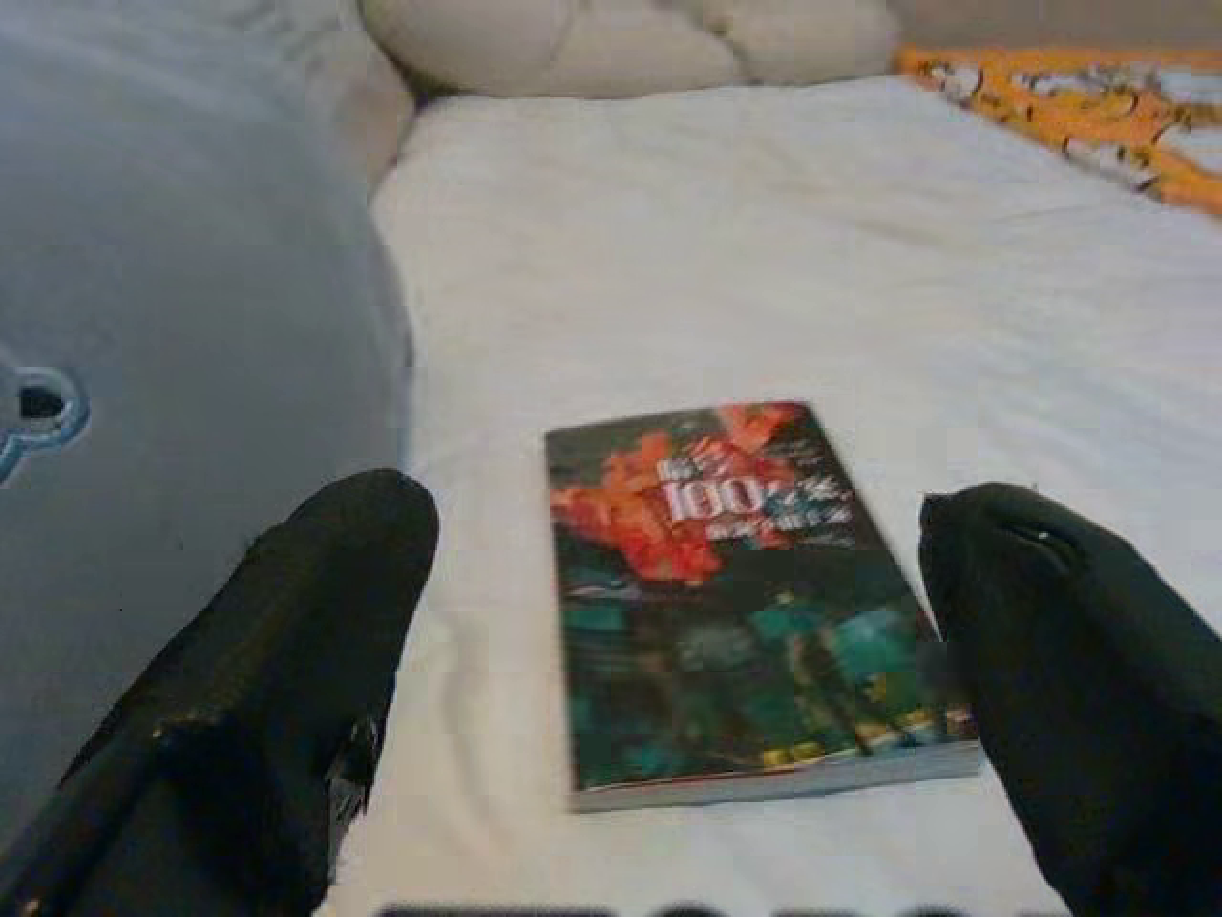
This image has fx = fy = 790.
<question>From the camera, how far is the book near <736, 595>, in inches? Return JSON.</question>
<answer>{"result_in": 12.7}</answer>
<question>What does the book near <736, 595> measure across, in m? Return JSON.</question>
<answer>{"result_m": 0.141}</answer>
